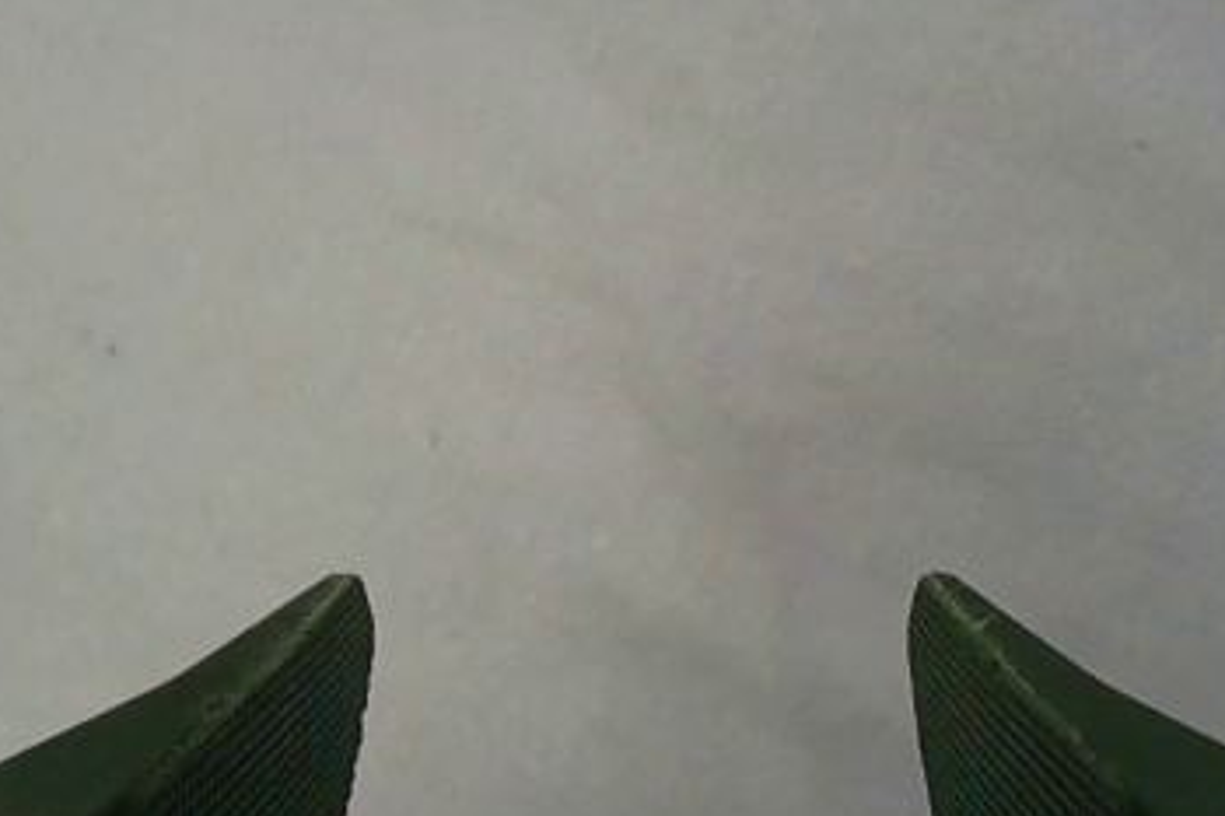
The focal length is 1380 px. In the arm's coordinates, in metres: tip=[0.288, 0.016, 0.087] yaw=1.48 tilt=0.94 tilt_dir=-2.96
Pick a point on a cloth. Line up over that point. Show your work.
Cloth: pixel (628, 117)
Spot straight below the gripper: (803, 557)
Gap right in the image: about -0.030 m
Gap up in the image: about 0.073 m
Image right, in the arm's axes = (cos(yaw), sin(yaw)) = (cos(1.48), sin(1.48)) = (0.091, 0.996)
Image up, in the arm's axes = (-sin(yaw), cos(yaw)) = (-0.996, 0.091)
Move = gap right * image right + gap up * image up = -0.030 * (0.091, 0.996) + 0.073 * (-0.996, 0.091) = (-0.075, -0.023) m
New position = tip + move = (0.288, 0.016) + (-0.075, -0.023) = (0.213, -0.007) m
Length of the move = sqrt((-0.075)^2 + (-0.023)^2) = 0.078 m
Lined up already (within 0.02 m)? 0.078 >= 0.02, so no
